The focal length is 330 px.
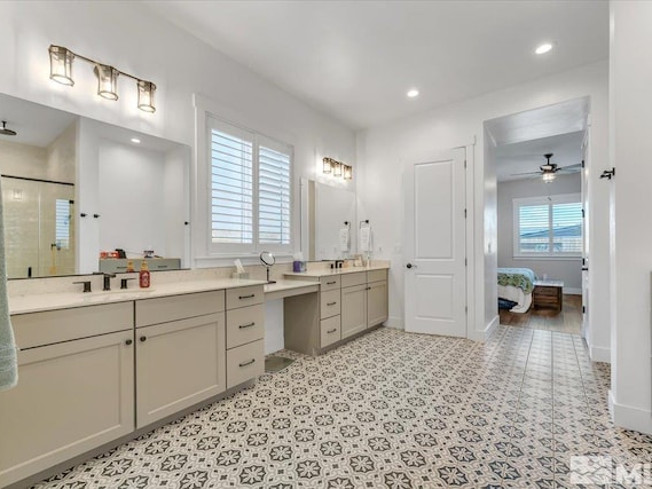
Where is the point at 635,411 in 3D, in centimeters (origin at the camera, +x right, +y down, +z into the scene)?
(190, 103, 207)

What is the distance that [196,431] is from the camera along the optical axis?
6.80 ft

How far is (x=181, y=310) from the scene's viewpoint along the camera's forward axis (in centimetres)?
216

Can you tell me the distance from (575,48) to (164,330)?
4286 mm

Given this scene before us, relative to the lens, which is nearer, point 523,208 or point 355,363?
point 355,363

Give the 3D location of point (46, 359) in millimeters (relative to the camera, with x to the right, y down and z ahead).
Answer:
(-1340, 550, 1582)

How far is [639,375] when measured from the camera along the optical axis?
2.07 m

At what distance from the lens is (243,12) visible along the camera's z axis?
261 cm

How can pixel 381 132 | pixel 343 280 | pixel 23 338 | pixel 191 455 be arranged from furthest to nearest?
pixel 381 132 → pixel 343 280 → pixel 191 455 → pixel 23 338

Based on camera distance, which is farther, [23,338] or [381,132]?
[381,132]

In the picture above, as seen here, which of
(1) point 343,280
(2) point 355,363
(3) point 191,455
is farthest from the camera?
(1) point 343,280

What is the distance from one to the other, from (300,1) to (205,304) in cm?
234

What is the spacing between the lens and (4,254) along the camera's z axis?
77 centimetres

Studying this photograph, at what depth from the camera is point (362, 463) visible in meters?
1.76

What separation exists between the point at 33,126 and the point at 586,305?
5632 millimetres

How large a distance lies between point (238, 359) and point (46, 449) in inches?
46.6

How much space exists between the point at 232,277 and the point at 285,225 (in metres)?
1.00

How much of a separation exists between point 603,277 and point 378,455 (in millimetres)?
3131

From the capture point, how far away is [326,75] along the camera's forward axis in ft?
11.7

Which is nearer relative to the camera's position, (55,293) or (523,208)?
(55,293)

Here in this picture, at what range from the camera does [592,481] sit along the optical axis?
1.64m

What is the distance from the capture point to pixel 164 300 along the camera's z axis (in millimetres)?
2070

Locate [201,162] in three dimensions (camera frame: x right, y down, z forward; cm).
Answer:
(-110, -73, 293)
